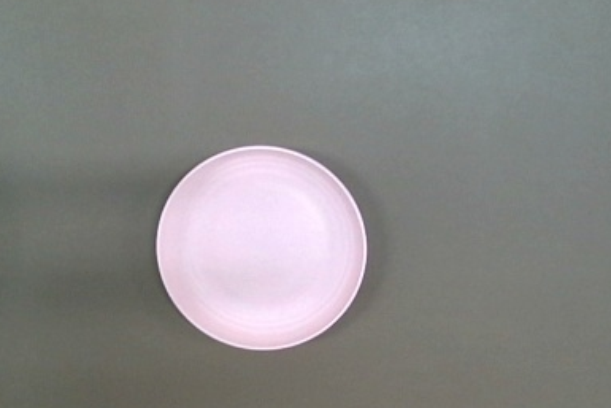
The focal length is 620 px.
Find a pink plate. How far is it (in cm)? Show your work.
Position in the image: (261, 250)
Endpoints: (156, 248), (367, 248)
Apparent size = 367 - 156 = 211 px
Actual size: about 19.9 cm
Distance = focal length * actual size / apparent size = 620 * 19.9 / 211 = 58.5 cm
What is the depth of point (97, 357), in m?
0.62
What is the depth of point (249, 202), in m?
0.58
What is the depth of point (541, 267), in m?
0.60
